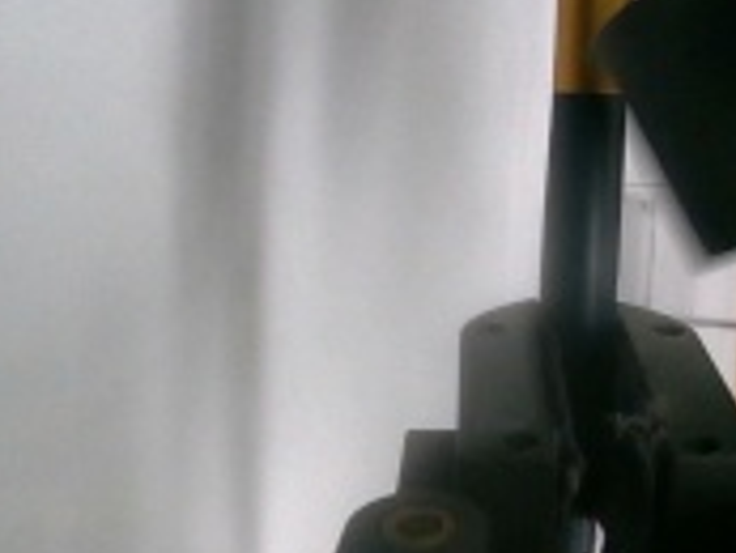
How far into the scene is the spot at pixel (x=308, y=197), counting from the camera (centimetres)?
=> about 20.6 cm
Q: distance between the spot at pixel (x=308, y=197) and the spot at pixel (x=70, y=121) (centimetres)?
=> about 5.7 cm
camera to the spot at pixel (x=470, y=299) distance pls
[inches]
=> about 10.1 in
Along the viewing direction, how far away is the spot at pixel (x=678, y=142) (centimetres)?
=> about 6.0 cm
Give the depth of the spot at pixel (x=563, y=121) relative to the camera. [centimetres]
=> about 9.1 cm
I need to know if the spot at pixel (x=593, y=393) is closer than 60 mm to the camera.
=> no
